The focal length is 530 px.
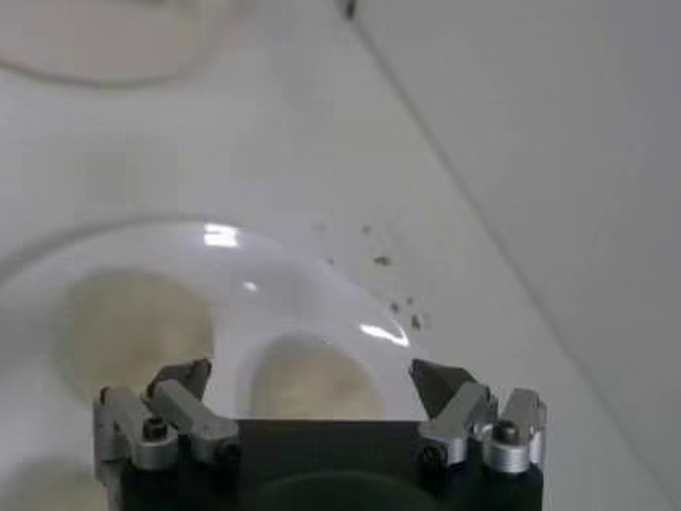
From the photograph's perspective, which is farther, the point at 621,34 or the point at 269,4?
the point at 269,4

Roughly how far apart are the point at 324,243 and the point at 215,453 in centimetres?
24.8

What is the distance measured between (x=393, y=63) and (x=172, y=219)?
296 millimetres

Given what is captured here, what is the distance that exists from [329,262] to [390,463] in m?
0.234

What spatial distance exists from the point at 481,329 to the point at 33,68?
37.3 centimetres

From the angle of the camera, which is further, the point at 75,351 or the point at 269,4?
the point at 269,4

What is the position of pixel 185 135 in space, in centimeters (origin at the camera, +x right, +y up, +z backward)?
(-11.1, 8.6, -36.8)

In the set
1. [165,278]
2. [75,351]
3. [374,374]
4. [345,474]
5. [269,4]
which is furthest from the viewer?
[269,4]

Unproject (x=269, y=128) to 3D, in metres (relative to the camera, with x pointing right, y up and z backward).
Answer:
(-0.056, 0.099, -0.407)

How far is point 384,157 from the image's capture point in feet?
1.489

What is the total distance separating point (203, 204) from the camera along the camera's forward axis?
0.350 m

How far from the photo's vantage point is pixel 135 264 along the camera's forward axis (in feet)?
0.988

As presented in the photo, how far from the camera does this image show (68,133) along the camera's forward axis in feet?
1.068

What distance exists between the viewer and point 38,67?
33.4cm

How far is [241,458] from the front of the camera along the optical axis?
150 millimetres

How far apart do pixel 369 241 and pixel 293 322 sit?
3.86 inches

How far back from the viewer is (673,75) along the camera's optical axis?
15.45 inches

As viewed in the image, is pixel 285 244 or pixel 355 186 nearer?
pixel 285 244

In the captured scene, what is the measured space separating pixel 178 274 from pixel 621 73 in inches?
14.20

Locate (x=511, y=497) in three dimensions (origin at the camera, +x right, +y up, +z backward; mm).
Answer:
(45, -64, -145)

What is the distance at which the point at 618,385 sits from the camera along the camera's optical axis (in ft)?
1.496

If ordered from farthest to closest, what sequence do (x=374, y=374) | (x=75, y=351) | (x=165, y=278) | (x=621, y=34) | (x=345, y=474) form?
(x=621, y=34), (x=374, y=374), (x=165, y=278), (x=75, y=351), (x=345, y=474)

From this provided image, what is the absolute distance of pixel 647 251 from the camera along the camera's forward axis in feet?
1.396
